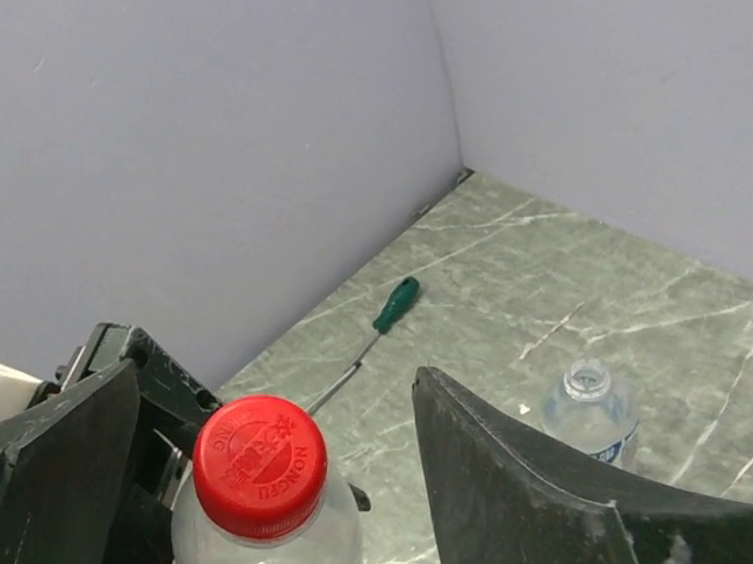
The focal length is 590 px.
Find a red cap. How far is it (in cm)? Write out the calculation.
Location: (258, 453)
Endpoints: (260, 396), (260, 538)
Size in pixels = 538 − 396 = 142 px
Physical size ≈ 3.5 cm
Depth = focal length × physical size / size in pixels = 590 × 3.5 / 142 = 14.5 cm
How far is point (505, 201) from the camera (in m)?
0.844
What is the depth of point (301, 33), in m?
0.687
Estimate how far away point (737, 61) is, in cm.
50.6
